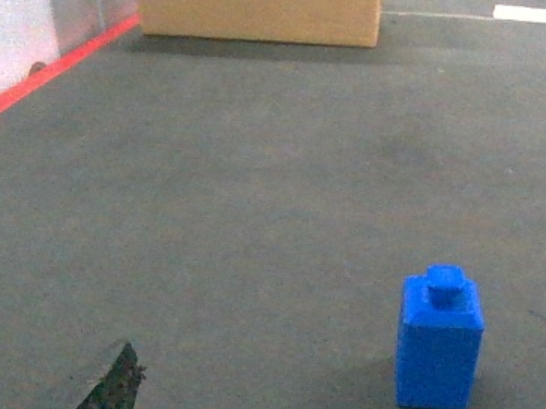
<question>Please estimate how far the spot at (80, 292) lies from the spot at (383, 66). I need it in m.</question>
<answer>0.722 m</answer>
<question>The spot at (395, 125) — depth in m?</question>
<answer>0.804 m</answer>
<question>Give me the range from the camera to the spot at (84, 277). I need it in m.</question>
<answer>0.508 m</answer>
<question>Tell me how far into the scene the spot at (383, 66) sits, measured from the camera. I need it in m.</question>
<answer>1.047 m</answer>
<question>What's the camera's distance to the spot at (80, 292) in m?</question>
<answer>0.489 m</answer>
